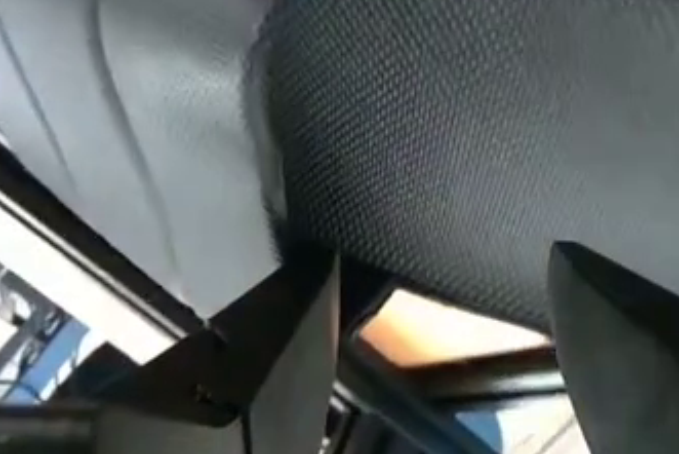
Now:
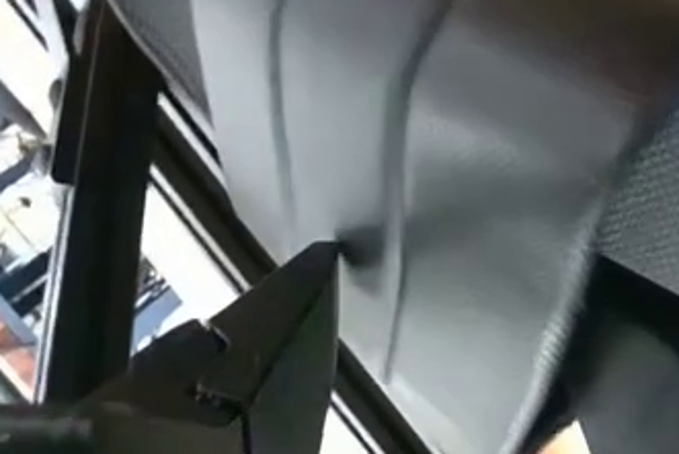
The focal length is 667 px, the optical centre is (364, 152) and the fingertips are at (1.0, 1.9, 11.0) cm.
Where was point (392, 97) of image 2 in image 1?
[87, 23]
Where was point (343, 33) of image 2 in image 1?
out of view
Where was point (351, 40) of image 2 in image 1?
out of view
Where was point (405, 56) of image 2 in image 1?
out of view
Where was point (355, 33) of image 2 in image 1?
out of view
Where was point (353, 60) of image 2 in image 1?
out of view
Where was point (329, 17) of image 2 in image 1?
out of view
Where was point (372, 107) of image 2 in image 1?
[76, 35]
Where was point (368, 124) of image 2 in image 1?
[78, 51]
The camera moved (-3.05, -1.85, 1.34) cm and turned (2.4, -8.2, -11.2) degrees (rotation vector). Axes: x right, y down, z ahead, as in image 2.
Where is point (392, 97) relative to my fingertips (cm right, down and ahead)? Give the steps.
Match in image 1: (87, 23)
Lens distortion: small
Without the rotation = (87, 23) rotated by (-2.4, 8.2, 11.2) degrees = (220, 17)
Disparity in x = 220 - 392 = -172 px
Pixels from centre = 220 - 364 = -144 px
Depth = (focal length * move right - pixels from centre * move ahead) / disparity = (667 * (-3.05) - (-144) * 1.34) / (-172) = (-2034.35 - (-192.96)) / (-172) = -1841.39 / (-172) = 10.7 cm
Right of the camera = (x - centre x) * depth / focal length = (392 - 364) * 10.7 / 667 = 0.4 cm
Down from the camera = (y - centre y) * depth / focal length = (97 - 152) * 10.7 / 667 = -0.9 cm
Offset = (right, down, depth) - fingertips = (0.4, -0.9, 10.7) - (1.0, 1.9, 11.0) = (-0.6, -2.8, -0.3) cm
Would the fingertips close on that exact spot? no
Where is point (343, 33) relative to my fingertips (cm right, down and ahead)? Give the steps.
Match in image 1: out of view, so can't triangulate
Estimated depth ≈ 10.2 cm
Right of the camera = (x - centre x) * depth / focal length = (343 - 364) * 10.2 / 667 = -0.3 cm
Down from the camera = (y - centre y) * depth / focal length = (33 - 152) * 10.2 / 667 = -1.8 cm
Offset = (right, down, depth) - fingertips = (-0.3, -1.8, 10.2) - (1.0, 1.9, 11.0) = (-1.3, -3.7, -0.8) cm
Would the fingertips close on that exact spot? no
